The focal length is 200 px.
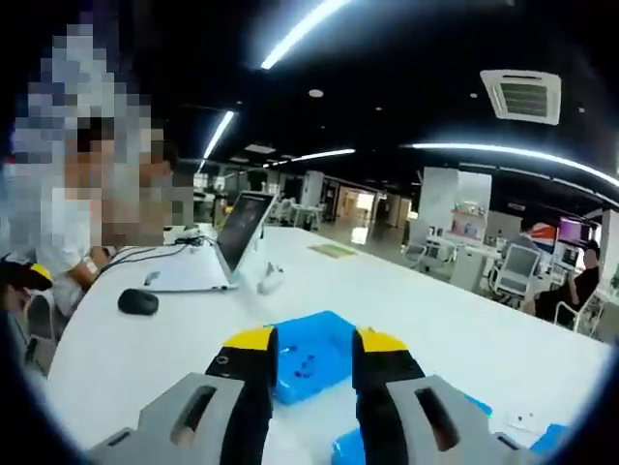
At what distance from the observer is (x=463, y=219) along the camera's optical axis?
9.709 ft

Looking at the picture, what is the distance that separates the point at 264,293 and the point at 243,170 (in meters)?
4.819

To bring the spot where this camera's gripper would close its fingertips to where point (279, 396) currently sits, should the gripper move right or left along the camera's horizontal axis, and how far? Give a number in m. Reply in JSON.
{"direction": "left", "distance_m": 0.055}

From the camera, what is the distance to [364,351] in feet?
0.282

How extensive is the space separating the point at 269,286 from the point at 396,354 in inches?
18.24

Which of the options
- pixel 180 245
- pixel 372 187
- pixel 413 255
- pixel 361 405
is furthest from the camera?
pixel 372 187

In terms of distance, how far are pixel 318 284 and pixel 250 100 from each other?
3505 millimetres

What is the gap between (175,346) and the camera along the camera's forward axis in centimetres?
23.0

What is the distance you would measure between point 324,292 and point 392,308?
19.4cm

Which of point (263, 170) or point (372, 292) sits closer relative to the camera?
point (372, 292)

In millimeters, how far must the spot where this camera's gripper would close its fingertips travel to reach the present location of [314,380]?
178

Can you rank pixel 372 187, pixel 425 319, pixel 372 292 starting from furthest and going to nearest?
pixel 372 187, pixel 372 292, pixel 425 319

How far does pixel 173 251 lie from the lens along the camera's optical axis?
596 mm

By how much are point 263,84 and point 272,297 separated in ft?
10.233

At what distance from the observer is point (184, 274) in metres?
0.457

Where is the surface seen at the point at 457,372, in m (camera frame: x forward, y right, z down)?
(0.234, 0.257, 0.249)

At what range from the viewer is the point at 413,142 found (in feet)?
11.077

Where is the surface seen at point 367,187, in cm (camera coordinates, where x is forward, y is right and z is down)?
(467.7, 124.5, -111.0)

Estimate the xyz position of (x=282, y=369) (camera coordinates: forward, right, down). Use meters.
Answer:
(0.245, -0.046, 0.195)

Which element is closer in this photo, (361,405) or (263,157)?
(361,405)

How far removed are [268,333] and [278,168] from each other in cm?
510.7

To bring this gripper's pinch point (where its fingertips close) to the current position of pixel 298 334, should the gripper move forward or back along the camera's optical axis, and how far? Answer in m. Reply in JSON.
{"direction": "forward", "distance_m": 0.182}

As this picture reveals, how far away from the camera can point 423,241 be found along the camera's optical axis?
9.502 ft

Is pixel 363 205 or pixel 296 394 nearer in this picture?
pixel 296 394

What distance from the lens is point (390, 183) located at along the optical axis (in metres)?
4.605

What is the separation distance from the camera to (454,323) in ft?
1.346

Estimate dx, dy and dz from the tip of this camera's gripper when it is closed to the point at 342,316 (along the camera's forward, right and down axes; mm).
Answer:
(309, 53, 132)
